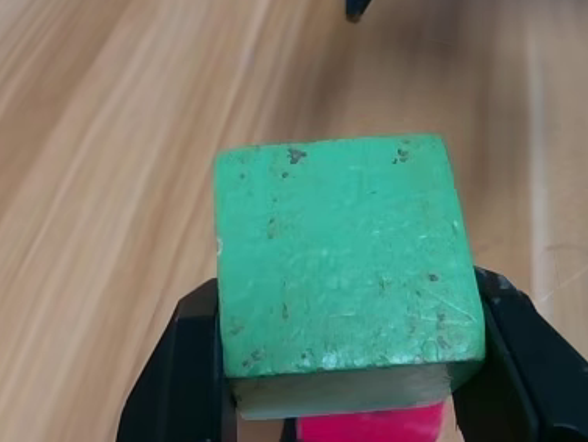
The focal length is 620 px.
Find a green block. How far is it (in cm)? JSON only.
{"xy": [347, 270], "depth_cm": 9.5}
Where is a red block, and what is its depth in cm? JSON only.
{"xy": [371, 439], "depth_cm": 18.1}
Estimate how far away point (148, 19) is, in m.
0.34
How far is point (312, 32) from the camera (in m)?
0.32
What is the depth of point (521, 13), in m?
0.32
